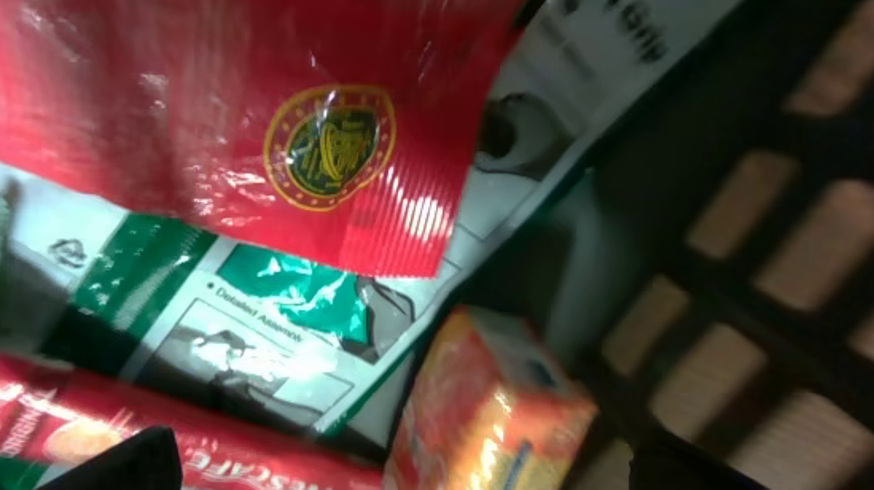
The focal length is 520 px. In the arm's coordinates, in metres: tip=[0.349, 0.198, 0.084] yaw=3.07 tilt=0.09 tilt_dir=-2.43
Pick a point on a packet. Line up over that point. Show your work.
Packet: pixel (499, 416)
Where the gripper would land: (386, 327)
Offset right in the picture ≈ 0.021 m
Offset up in the picture ≈ 0.002 m
Picture right, in the arm's axes = (cos(yaw), sin(yaw)) = (cos(3.07), sin(3.07)) = (-0.997, 0.072)
Picture up, in the arm's axes = (-sin(yaw), cos(yaw)) = (-0.072, -0.997)
Move = offset right × picture right + offset up × picture up = 0.021 × (-0.997, 0.072) + 0.002 × (-0.072, -0.997) = (-0.021, 0.000) m
Target = tip + move = (0.349, 0.198) + (-0.021, 0.000) = (0.328, 0.198) m
Distance to move = √((-0.021)² + 0.000²) = 0.021 m
Lined up to begin with (within 0.02 m)? 0.021 ≥ 0.02, so no
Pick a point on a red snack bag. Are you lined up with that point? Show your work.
Red snack bag: pixel (258, 110)
Where the gripper would land: (386, 327)
Offset right in the picture ≈ -0.024 m
Offset up in the picture ≈ 0.058 m
Picture right, in the arm's axes = (cos(yaw), sin(yaw)) = (cos(3.07), sin(3.07)) = (-0.997, 0.072)
Picture up, in the arm's axes = (-sin(yaw), cos(yaw)) = (-0.072, -0.997)
Move = offset right × picture right + offset up × picture up = -0.024 × (-0.997, 0.072) + 0.058 × (-0.072, -0.997) = (0.020, -0.060) m
Target = tip + move = (0.349, 0.198) + (0.020, -0.060) = (0.369, 0.138) m
Distance to move = √(0.020² + (-0.060)²) = 0.063 m
Lined up (within 0.02 m)? 0.063 ≥ 0.02, so no
